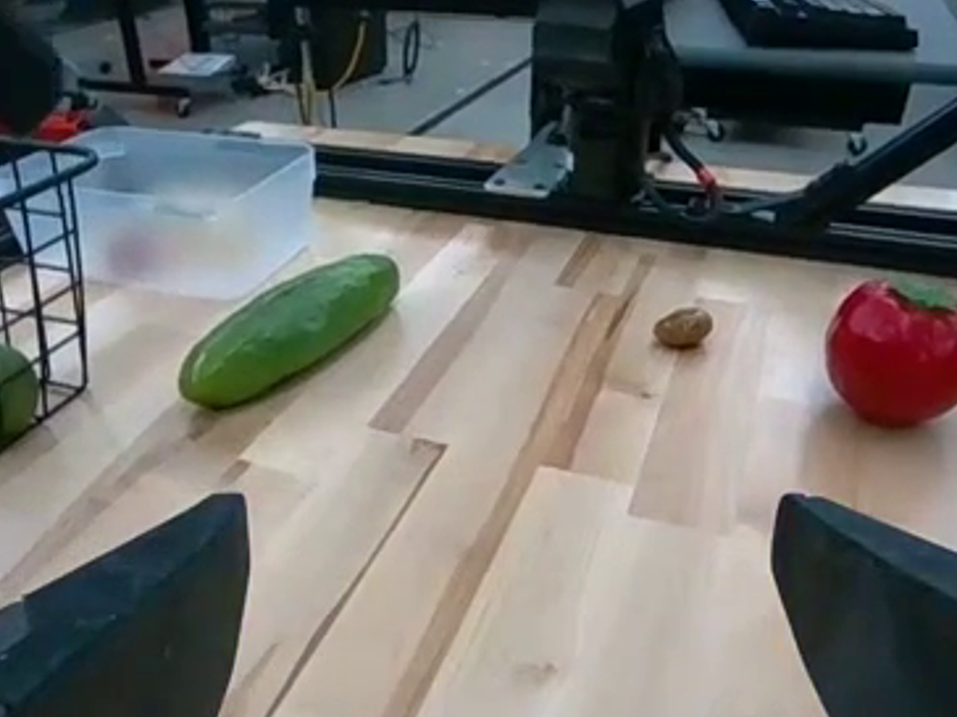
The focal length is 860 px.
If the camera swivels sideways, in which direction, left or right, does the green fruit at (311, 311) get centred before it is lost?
left
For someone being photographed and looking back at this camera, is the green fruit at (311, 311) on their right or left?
right
